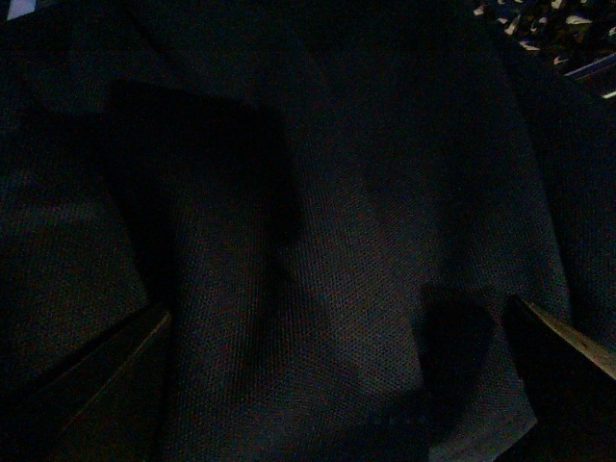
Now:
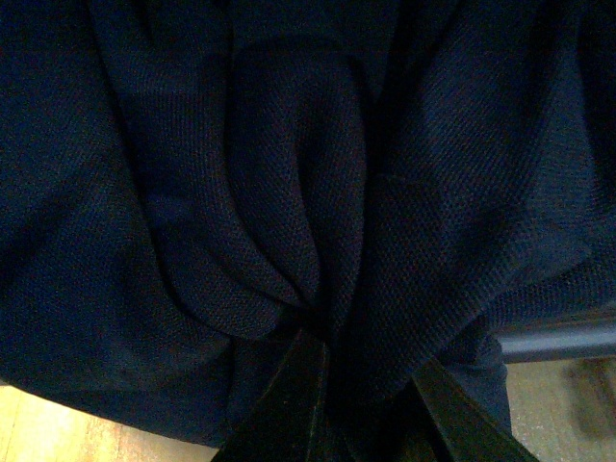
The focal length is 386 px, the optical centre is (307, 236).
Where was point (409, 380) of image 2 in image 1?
on the gripper
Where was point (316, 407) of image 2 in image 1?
on the gripper
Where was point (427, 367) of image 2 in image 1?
on the gripper
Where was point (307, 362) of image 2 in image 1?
on the gripper
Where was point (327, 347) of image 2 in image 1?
on the gripper
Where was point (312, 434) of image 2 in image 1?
on the gripper
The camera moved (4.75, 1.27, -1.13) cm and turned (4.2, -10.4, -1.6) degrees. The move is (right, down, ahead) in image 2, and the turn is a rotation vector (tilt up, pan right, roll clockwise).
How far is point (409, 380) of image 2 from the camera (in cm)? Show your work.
Match in image 1: it moves with the camera, so can't triangulate
Estimated depth ≈ 6.6 cm
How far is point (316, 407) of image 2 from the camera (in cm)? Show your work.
Match in image 1: it moves with the camera, so can't triangulate
Estimated depth ≈ 6.2 cm
